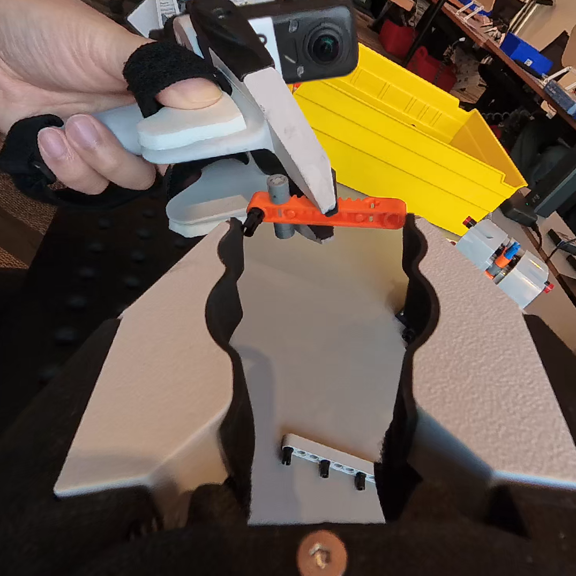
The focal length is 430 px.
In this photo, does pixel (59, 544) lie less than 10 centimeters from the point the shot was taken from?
Yes.
